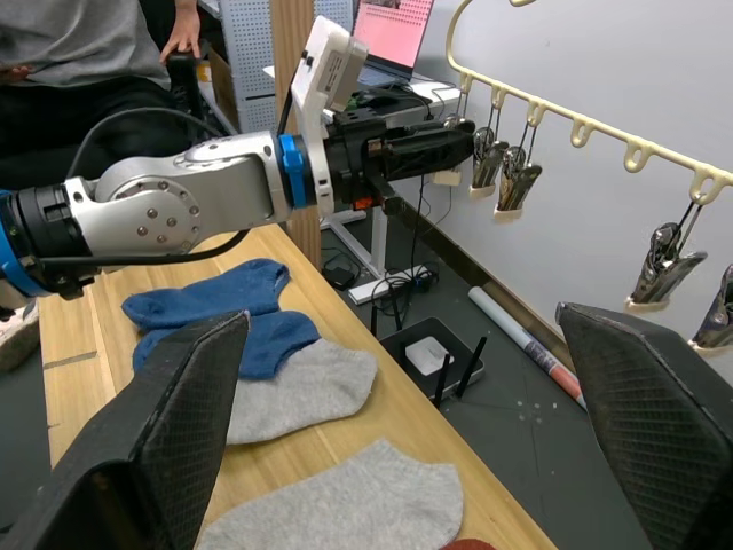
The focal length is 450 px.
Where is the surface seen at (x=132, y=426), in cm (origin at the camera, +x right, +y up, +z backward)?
(-3.2, -2.1, -6.2)

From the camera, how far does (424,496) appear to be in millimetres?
331

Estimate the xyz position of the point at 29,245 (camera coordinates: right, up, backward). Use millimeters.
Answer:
(-185, 15, -244)

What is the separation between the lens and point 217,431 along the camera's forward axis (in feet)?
0.277

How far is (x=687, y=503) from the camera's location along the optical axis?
6.5 centimetres

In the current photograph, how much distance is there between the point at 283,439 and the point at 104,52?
3.445 ft

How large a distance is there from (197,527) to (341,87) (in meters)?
0.263

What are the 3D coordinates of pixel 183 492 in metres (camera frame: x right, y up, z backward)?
(-0.028, -0.035, -0.070)

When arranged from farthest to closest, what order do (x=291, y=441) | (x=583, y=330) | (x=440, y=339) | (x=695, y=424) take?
(x=440, y=339) → (x=291, y=441) → (x=583, y=330) → (x=695, y=424)

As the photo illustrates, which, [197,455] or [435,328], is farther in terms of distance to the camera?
[435,328]

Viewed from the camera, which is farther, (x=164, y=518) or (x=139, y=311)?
(x=139, y=311)

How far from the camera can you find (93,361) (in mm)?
441

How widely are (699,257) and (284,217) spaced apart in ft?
0.777

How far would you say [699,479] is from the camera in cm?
6.3

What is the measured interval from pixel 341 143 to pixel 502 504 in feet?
0.946

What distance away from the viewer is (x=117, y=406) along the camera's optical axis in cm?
6.6

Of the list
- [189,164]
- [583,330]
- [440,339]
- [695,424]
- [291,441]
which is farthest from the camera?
[440,339]

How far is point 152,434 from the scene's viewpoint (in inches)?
2.43

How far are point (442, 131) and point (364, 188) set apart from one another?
6.8 cm

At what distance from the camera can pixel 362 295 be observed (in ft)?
4.554

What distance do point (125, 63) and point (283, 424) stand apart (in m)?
1.036

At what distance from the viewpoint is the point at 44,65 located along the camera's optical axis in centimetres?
98.0

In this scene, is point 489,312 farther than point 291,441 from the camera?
Yes
